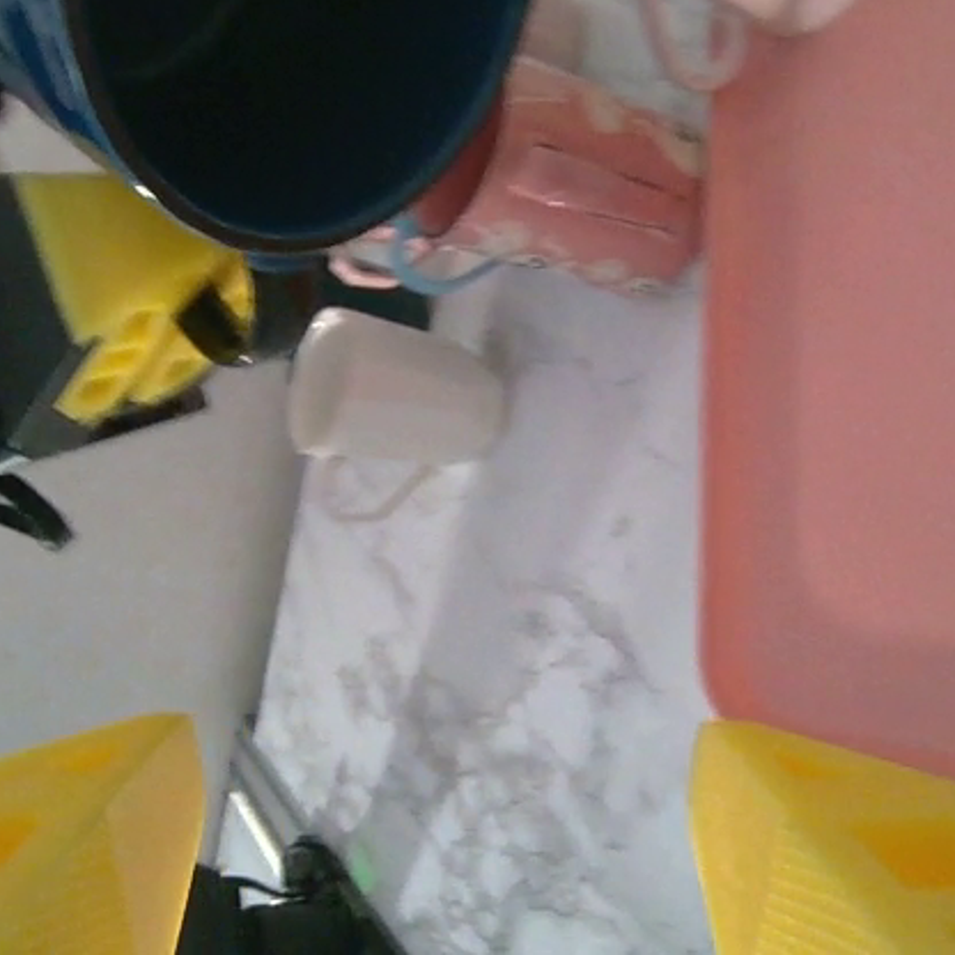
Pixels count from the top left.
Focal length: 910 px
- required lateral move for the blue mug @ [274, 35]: left
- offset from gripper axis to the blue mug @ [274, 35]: left by 3.8 cm, up by 6.5 cm
